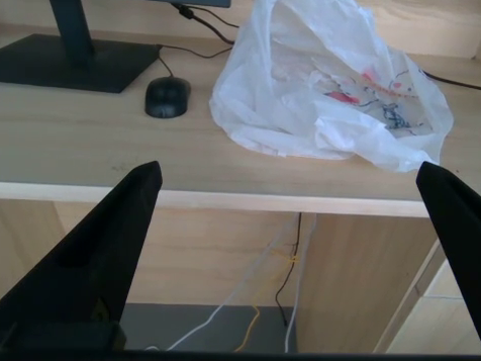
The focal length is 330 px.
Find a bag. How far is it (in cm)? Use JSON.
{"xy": [324, 96], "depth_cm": 30.2}
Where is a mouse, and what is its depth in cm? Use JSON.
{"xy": [170, 88], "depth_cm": 40.3}
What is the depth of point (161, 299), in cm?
119.7
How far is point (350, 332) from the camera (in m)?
0.625
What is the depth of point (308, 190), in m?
0.298
